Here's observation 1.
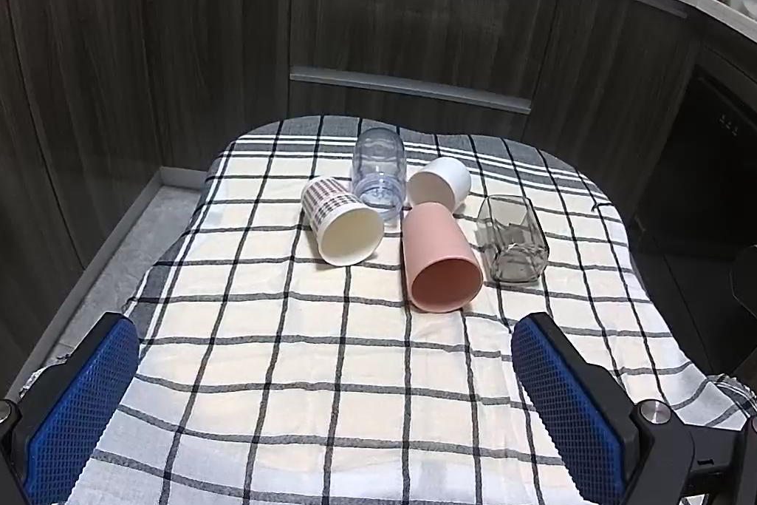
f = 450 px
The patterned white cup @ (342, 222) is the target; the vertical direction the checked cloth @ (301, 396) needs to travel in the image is up.
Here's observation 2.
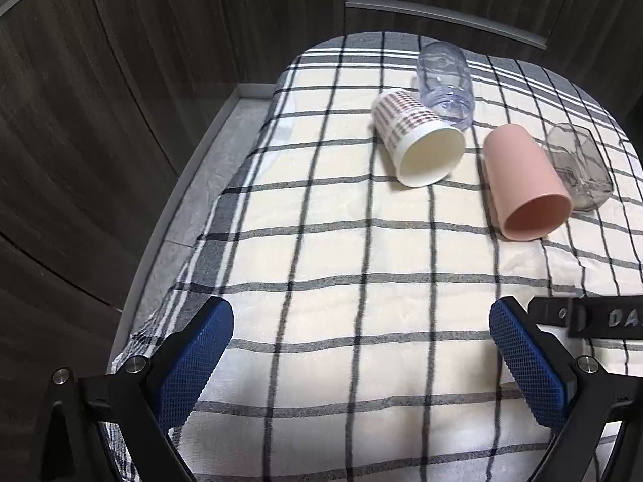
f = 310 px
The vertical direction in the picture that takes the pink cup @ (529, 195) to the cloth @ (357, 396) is down.
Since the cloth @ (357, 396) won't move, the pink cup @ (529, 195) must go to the left in the image to meet it.
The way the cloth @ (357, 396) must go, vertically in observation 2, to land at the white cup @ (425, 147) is up.
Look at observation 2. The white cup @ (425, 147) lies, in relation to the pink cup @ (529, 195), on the left side of it in the image.
